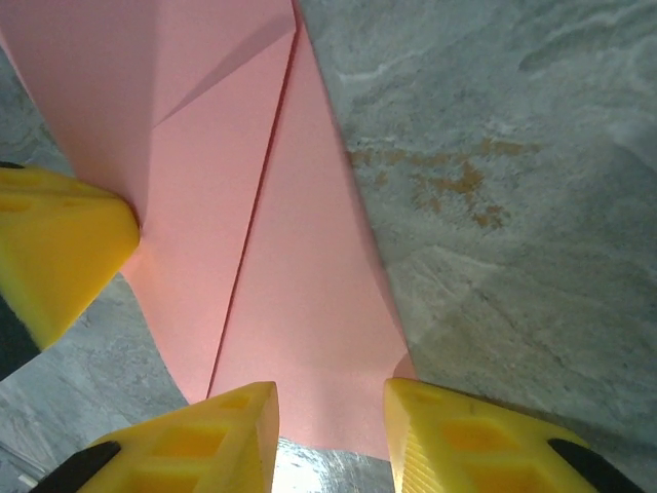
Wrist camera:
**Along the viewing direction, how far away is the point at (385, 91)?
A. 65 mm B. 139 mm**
A

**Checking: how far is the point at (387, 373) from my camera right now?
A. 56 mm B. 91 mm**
B

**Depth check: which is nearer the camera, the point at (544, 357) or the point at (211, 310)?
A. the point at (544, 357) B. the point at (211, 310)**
A

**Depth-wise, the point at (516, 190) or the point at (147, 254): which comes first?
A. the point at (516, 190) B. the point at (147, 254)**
A

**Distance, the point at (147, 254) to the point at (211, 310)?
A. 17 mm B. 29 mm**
B

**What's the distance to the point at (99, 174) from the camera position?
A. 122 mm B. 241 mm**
A

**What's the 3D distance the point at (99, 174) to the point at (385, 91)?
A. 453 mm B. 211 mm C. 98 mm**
C

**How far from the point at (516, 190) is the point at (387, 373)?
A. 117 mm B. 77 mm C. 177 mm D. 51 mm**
D

